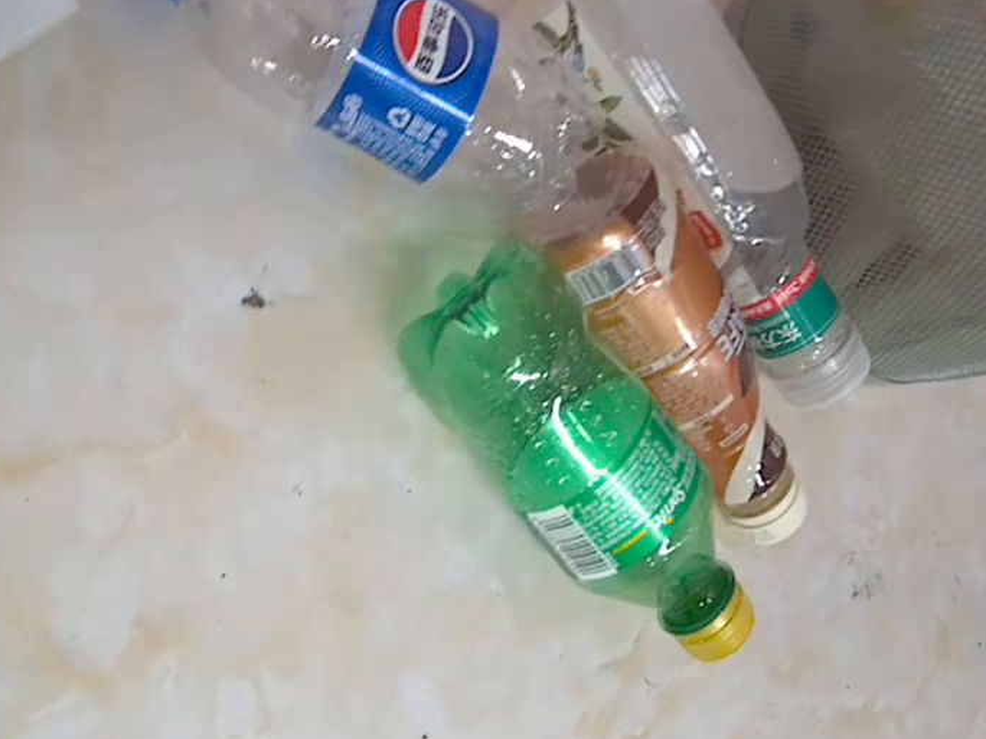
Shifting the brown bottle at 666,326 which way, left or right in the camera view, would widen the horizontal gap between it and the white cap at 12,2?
right
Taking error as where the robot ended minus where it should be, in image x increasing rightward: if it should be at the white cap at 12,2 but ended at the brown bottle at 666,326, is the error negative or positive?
positive
